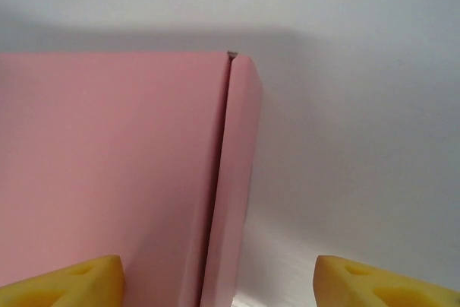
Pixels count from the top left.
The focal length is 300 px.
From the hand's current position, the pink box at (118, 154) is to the left.
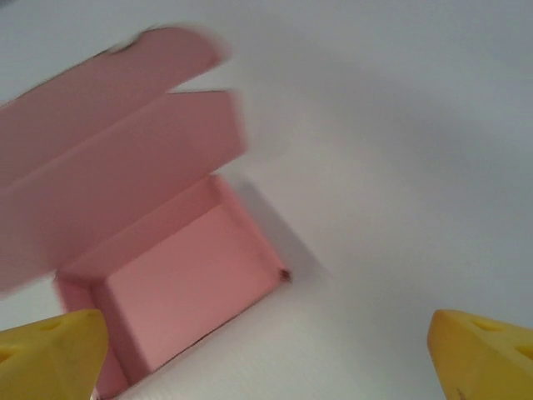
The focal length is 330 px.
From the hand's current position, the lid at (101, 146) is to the left.
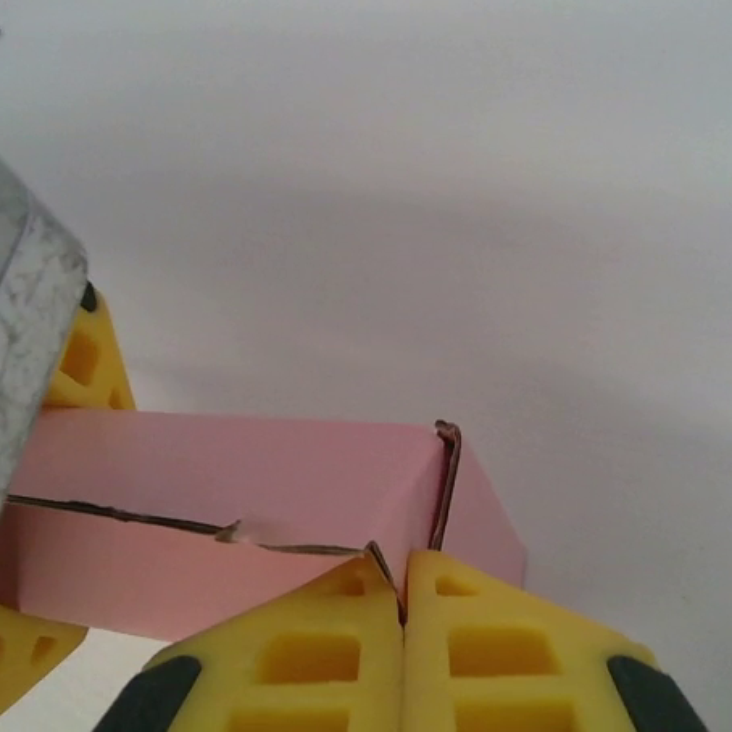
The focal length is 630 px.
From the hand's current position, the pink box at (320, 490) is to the left.
